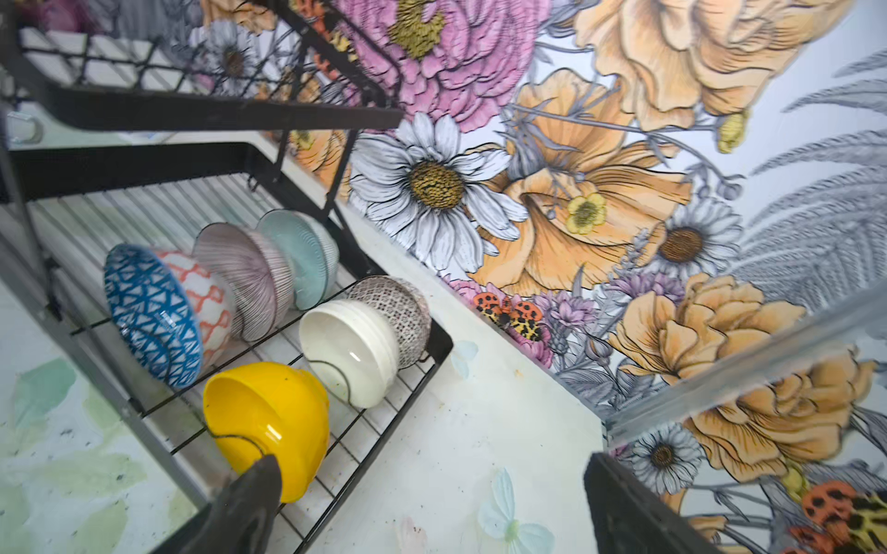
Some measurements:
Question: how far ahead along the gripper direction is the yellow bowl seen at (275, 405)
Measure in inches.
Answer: I'd say 4.1 in.

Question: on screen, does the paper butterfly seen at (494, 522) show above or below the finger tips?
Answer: In the image, the paper butterfly seen at (494, 522) is below the finger tips.

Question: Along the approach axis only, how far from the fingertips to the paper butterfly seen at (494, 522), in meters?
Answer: 0.153 m.

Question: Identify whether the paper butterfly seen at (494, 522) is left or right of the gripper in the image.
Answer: The answer is right.

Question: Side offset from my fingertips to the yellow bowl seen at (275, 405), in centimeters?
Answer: 11.2 cm to the left, approximately.

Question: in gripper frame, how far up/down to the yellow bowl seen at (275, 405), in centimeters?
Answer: Move the gripper 8.0 cm down.

